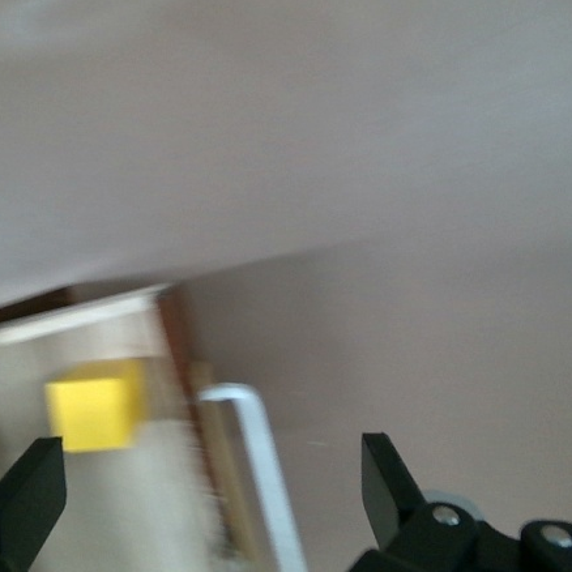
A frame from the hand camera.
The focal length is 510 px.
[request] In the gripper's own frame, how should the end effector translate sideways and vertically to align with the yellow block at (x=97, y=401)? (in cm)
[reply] It's 9.0 centimetres to the left and 5.7 centimetres down.
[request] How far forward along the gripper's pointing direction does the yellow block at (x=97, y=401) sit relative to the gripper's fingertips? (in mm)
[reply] 176 millimetres in the pointing direction.
